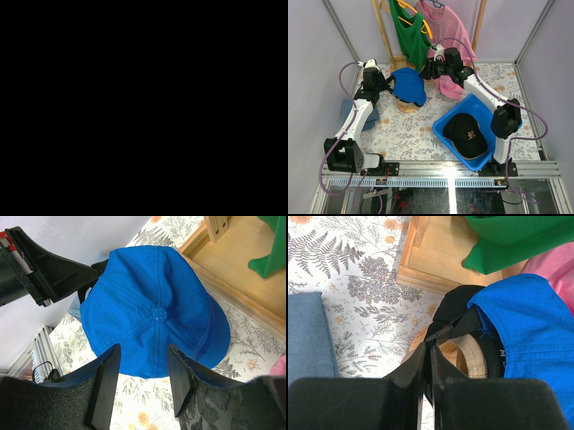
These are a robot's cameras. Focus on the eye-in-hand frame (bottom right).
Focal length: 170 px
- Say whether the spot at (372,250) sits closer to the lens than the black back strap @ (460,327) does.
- No
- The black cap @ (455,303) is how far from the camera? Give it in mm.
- Approximately 159 millimeters.
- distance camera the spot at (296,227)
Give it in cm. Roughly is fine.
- The depth is 33 centimeters.
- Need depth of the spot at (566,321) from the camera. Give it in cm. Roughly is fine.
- 15 centimeters from the camera.
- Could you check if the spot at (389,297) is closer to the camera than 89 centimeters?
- Yes
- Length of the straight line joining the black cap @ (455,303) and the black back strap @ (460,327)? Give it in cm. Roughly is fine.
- Around 3 centimeters.
